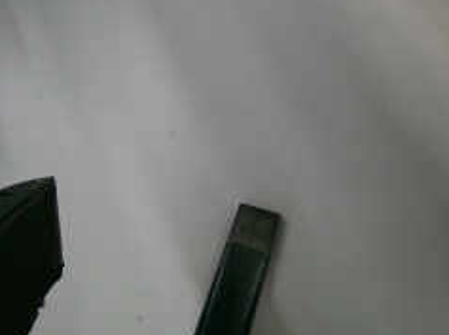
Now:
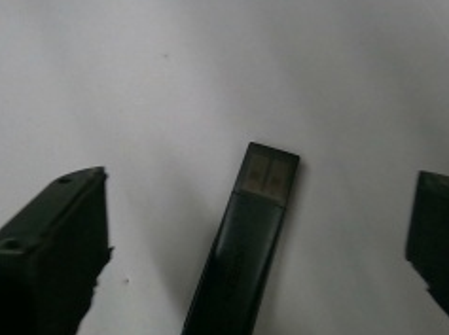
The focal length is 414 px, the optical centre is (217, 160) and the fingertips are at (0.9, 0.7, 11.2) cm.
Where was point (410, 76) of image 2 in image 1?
[368, 149]
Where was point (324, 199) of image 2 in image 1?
[302, 249]
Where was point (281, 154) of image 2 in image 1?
[265, 213]
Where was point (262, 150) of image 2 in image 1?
[250, 209]
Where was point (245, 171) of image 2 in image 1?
[236, 226]
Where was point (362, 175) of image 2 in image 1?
[333, 229]
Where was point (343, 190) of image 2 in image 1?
[317, 242]
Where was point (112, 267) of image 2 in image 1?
[126, 306]
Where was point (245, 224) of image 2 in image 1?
[236, 269]
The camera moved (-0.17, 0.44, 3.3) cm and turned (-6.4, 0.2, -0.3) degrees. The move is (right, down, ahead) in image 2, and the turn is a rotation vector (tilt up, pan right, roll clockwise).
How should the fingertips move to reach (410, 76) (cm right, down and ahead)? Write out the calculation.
Match in image 1: (368, 149)
Lens distortion: small
With the camera's turn undone = (368, 149) rotated by (6.4, -0.2, 0.3) degrees = (368, 103)
Shift in x = 368 - 410 = -42 px
Pixels from centre = 368 - 217 = 151 px
Depth = (focal length * move right - pixels from centre * move ahead) / shift = (414 * (-0.17) - 151 * 3.3) / (-42) = (-70.38 - 498.3) / (-42) = -568.68 / (-42) = 13.5 cm
Right of the camera = (x - centre x) * depth / focal length = (410 - 217) * 13.5 / 414 = 6.3 cm
Down from the camera = (y - centre y) * depth / focal length = (76 - 160) * 13.5 / 414 = -2.7 cm
Offset = (right, down, depth) - fingertips = (6.3, -2.7, 13.5) - (0.9, 0.7, 11.2) = (5.4, -3.4, 2.3) cm
If I closed now, would that point be between the fingertips? no
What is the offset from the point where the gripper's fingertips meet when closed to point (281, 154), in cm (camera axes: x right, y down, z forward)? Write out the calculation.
Match in image 1: (265, 213)
Lens distortion: small
With the camera's turn undone = (265, 213) rotated by (6.4, -0.2, 0.3) degrees = (263, 167)
Shift in x = 263 - 281 = -18 px
Pixels from centre = 263 - 217 = 46 px
Depth = (focal length * move right - pixels from centre * move ahead) / shift = (414 * (-0.17) - 46 * 3.3) / (-18) = (-70.38 - 151.8) / (-18) = -222.18 / (-18) = 12.3 cm
Right of the camera = (x - centre x) * depth / focal length = (281 - 217) * 12.3 / 414 = 1.9 cm
Down from the camera = (y - centre y) * depth / focal length = (154 - 160) * 12.3 / 414 = -0.2 cm
Offset = (right, down, depth) - fingertips = (1.9, -0.2, 12.3) - (0.9, 0.7, 11.2) = (1.0, -0.9, 1.1) cm
If I closed now, would that point be between the fingertips? maybe
